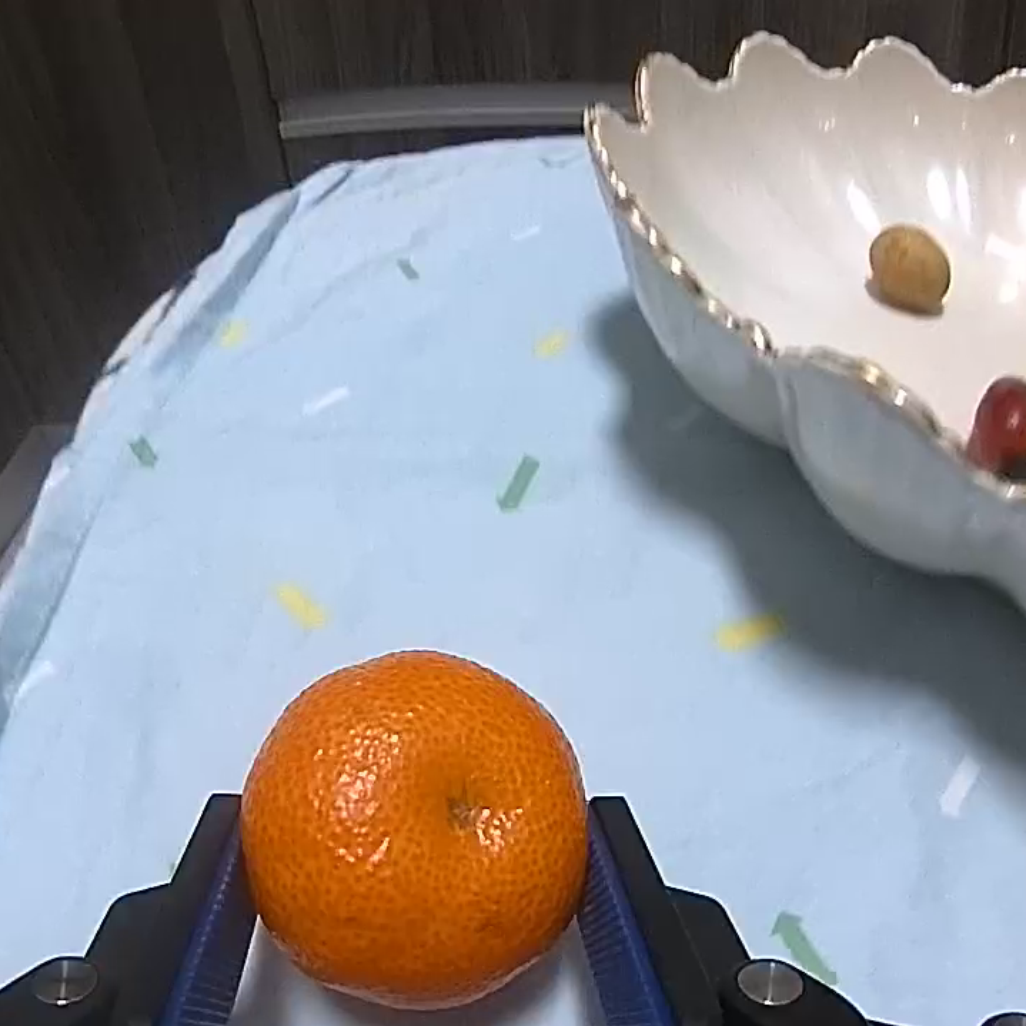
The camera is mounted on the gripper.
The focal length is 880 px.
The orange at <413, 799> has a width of 4 cm.
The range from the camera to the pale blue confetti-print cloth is 14 cm.
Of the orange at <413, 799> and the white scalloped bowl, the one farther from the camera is the white scalloped bowl.
